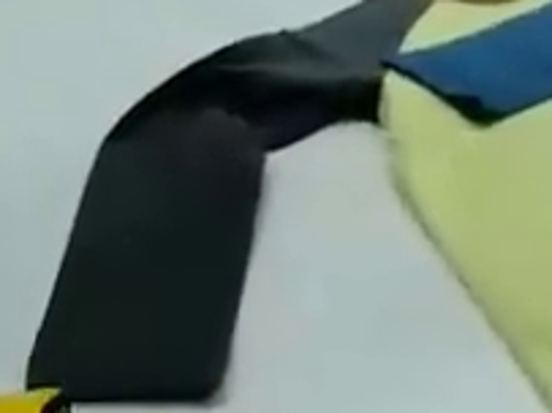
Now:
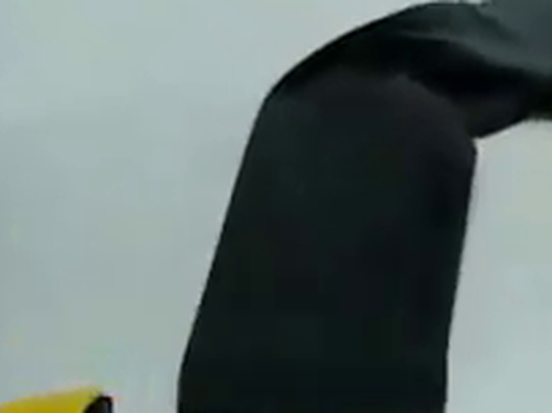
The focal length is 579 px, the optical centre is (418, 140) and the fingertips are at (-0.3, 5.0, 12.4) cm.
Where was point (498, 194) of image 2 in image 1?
[292, 200]
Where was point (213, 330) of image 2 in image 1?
[50, 347]
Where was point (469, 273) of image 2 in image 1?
[256, 275]
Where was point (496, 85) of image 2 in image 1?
[297, 102]
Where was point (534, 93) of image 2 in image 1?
[332, 102]
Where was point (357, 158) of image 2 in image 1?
[170, 185]
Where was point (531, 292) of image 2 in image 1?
[318, 278]
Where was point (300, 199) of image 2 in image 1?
[122, 227]
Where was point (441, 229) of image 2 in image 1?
[232, 240]
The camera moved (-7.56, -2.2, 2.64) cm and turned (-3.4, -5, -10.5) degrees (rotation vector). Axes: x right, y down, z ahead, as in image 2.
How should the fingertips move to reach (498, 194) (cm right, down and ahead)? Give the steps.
Same point in image 1: (292, 200)
Lens distortion: small
Corrected for the turn = (292, 200) rotated by (3.4, 5, 10.5) degrees = (339, 146)
Shift in x = 339 − 498 = -159 px
Pixels from centre = 339 − 418 = -79 px
Depth = (focal length × move right − pixels from centre × move ahead) / shift = (579 × (-7.56) − (-79) × 2.64) / (-159) = (-4377.24 − (-208.56)) / (-159) = -4168.68 / (-159) = 26.2 cm
Right of the camera = (x − centre x) × depth / focal length = (498 − 418) × 26.2 / 579 = 3.6 cm
Down from the camera = (y − centre y) × depth / focal length = (194 − 140) × 26.2 / 579 = 2.4 cm
Offset = (right, down, depth) − fingertips = (3.6, 2.4, 26.2) − (-0.3, 5.0, 12.4) = (3.9, -2.6, 13.8) cm
Would the fingertips close on that exact spot? no
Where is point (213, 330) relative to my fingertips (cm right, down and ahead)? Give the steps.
Same point in image 1: (50, 347)
Lens distortion: too large to triangulate
Estimated depth ≈ 18.5 cm
Right of the camera ≈ -7.1 cm
Down from the camera ≈ 6.6 cm
Offset = (right, down, depth) − fingertips = (-7.1, 6.6, 18.5) − (-0.3, 5.0, 12.4) = (-6.8, 1.6, 6.1) cm
Would the fingertips close on that exact spot? no
